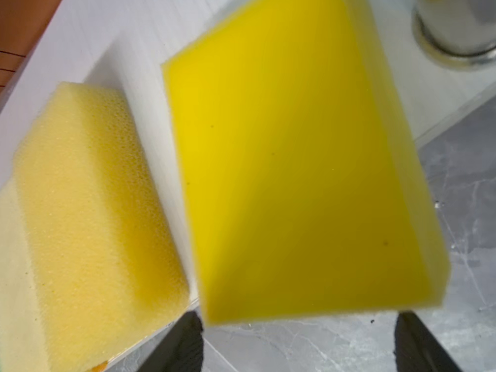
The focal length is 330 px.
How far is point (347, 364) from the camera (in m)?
0.172
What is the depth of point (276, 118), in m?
0.091
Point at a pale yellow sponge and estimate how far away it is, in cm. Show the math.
Pixel: (109, 282)
Edges: (74, 84), (122, 351)
Span in pixels = sqrt((122 - 74)^2 + (351 - 84)^2) = 271 px
Physical span: about 10.9 cm
Depth = focal length * physical span / span in pixels = 330 * 10.9 / 271 = 13.3 cm
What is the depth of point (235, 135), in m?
0.098
